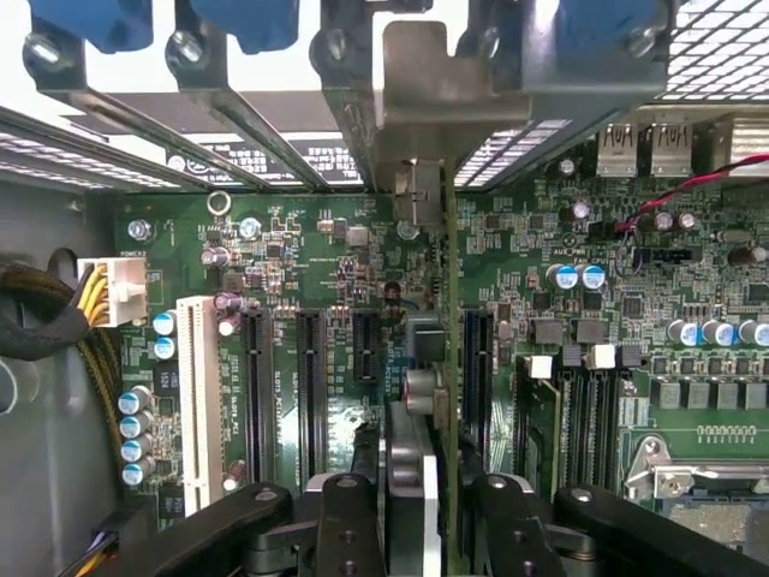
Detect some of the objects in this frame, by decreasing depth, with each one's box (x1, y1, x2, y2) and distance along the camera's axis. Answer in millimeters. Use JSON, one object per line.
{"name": "green motherboard", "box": [117, 179, 769, 500], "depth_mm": 172}
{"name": "white power connector", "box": [77, 257, 148, 327], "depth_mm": 159}
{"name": "black cable bundle", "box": [0, 260, 121, 478], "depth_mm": 133}
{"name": "red cable", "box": [616, 153, 769, 232], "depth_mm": 131}

